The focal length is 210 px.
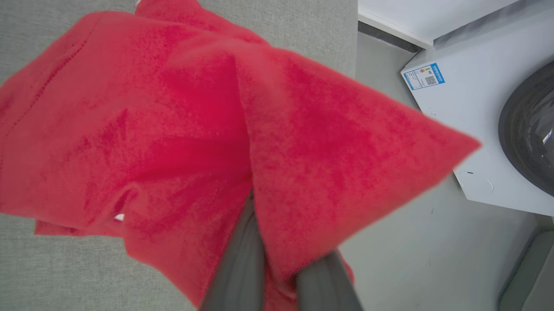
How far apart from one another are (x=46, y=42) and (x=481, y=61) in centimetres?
83.3

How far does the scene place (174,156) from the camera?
12.4 centimetres

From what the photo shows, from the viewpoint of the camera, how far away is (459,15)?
1.860 feet

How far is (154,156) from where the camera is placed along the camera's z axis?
0.408 ft

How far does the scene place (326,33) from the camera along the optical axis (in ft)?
0.73

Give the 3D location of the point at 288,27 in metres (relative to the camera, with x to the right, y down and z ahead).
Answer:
(0.013, -0.122, 0.203)

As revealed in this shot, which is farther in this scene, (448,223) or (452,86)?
(448,223)

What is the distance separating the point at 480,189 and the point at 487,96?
419mm

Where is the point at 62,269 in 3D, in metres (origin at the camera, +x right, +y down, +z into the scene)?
(-0.150, 0.083, 0.139)

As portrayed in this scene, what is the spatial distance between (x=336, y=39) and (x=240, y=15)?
10.8 cm

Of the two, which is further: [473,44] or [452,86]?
[452,86]

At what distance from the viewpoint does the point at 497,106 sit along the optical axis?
0.57 m

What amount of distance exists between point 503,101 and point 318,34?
2.206 ft

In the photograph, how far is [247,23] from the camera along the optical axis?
18.7cm

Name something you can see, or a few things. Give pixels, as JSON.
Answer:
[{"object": "pale floor", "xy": [411, 258]}, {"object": "white washing machine", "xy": [472, 130]}]

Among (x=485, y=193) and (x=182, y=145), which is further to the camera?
(x=485, y=193)

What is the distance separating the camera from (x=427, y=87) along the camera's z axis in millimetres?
703

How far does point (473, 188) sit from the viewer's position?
804 millimetres
